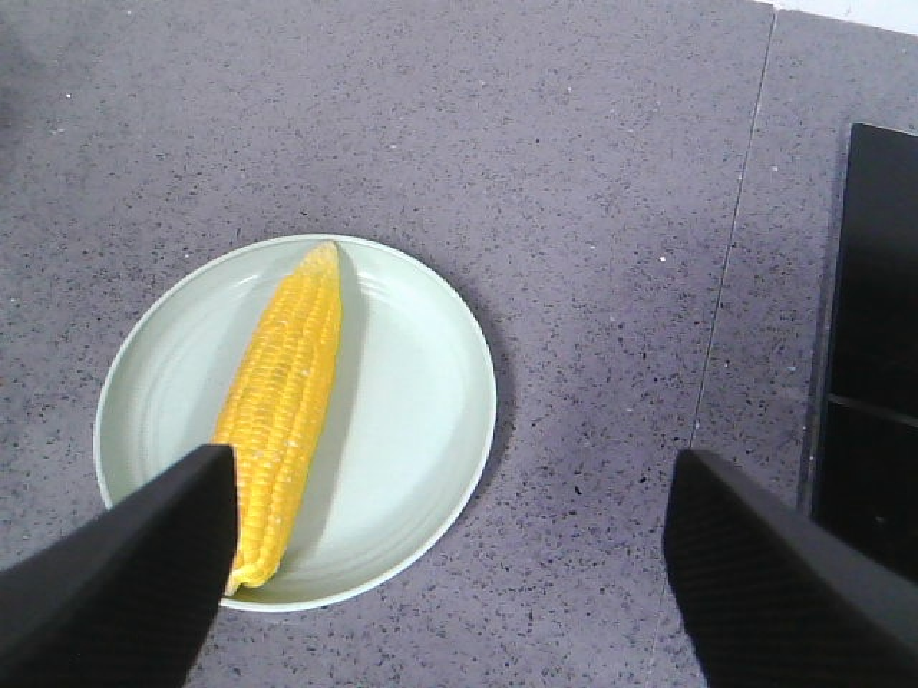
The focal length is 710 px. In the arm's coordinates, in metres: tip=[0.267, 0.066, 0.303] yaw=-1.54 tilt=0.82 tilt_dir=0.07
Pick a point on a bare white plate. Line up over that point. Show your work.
Bare white plate: at (403, 450)
Spot straight below the gripper: (470, 601)
Offset right in the picture ≈ -0.034 m
Offset up in the picture ≈ 0.071 m
Picture right, in the arm's axes = (cos(yaw), sin(yaw)) = (cos(-1.54), sin(-1.54)) = (0.031, -1.000)
Picture up, in the arm's axes = (-sin(yaw), cos(yaw)) = (1.000, 0.031)
Move = offset right × picture right + offset up × picture up = -0.034 × (0.031, -1.000) + 0.071 × (1.000, 0.031) = (0.070, 0.036) m
New position = tip + move = (0.267, 0.066) + (0.070, 0.036) = (0.337, 0.102) m
Length of the move = √(0.070² + 0.036²) = 0.079 m
Lined up to begin with (within 0.02 m)? 0.079 ≥ 0.02, so no
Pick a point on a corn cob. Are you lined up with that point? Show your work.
Corn cob: at (273, 416)
Spot straight below the gripper: (470, 601)
Offset right in the picture ≈ -0.089 m
Offset up in the picture ≈ 0.075 m
Picture right, in the arm's axes = (cos(yaw), sin(yaw)) = (cos(-1.54), sin(-1.54)) = (0.031, -1.000)
Picture up, in the arm's axes = (-sin(yaw), cos(yaw)) = (1.000, 0.031)
Move = offset right × picture right + offset up × picture up = -0.089 × (0.031, -1.000) + 0.075 × (1.000, 0.031) = (0.072, 0.091) m
New position = tip + move = (0.267, 0.066) + (0.072, 0.091) = (0.339, 0.157) m
Length of the move = √(0.072² + 0.091²) = 0.116 m
Lined up (within 0.02 m)? 0.116 ≥ 0.02, so no
